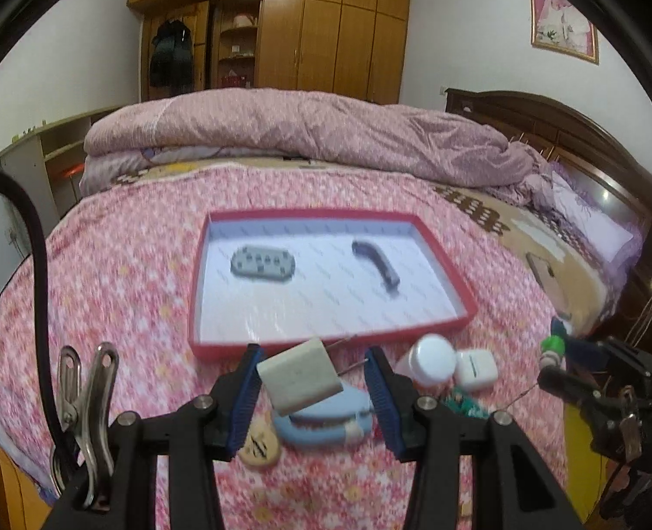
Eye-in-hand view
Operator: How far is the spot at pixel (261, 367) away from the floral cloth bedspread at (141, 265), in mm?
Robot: It's about 246mm.
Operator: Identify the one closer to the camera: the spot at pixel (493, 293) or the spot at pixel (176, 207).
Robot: The spot at pixel (493, 293) is nearer.
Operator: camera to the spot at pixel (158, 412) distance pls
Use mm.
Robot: Somewhere near 154mm.
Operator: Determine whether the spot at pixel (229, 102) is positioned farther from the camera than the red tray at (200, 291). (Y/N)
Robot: Y
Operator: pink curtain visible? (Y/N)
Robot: N
